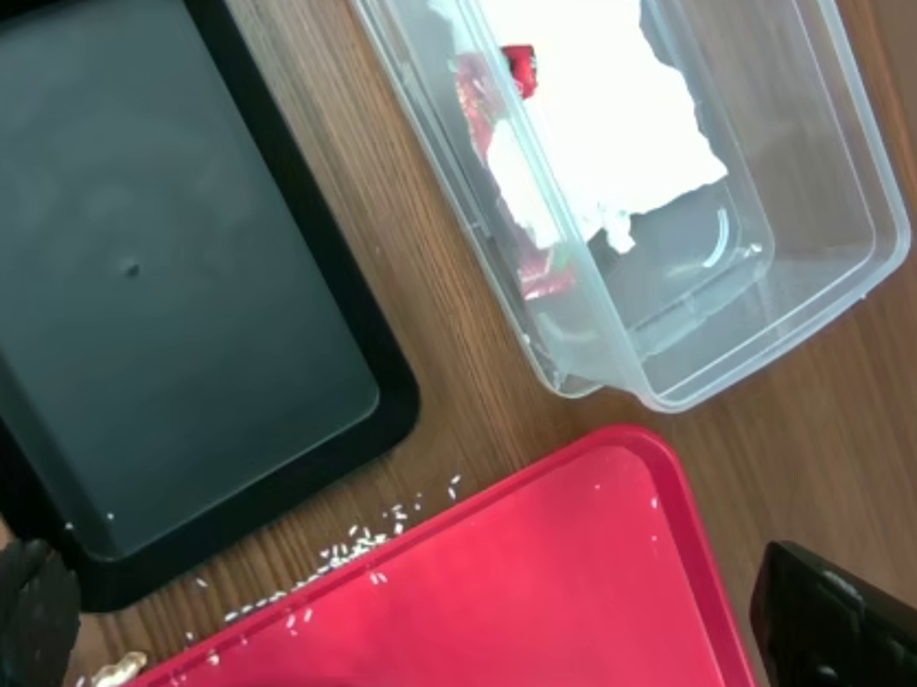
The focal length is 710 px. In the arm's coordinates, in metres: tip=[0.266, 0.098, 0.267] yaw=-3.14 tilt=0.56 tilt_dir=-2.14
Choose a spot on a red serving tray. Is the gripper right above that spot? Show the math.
Red serving tray: at (548, 611)
Going straight down, the gripper lands at: (234, 395)
Error right in the picture: about 0.182 m
Error up in the picture: about -0.131 m
Picture right, in the arm's axes = (cos(yaw), sin(yaw)) = (cos(-3.14), sin(-3.14)) = (-1.000, -0.002)
Picture up, in the arm's axes = (-sin(yaw), cos(yaw)) = (0.002, -1.000)
Move = error right * picture right + error up * picture up = 0.182 * (-1.000, -0.002) + (-0.131) * (0.002, -1.000) = (-0.182, 0.131) m
Target = tip + move = (0.266, 0.098) + (-0.182, 0.131) = (0.084, 0.229) m
Distance to move = sqrt((-0.182)^2 + 0.131^2) = 0.224 m
Lined up (within 0.02 m)? 0.224 >= 0.02, so no
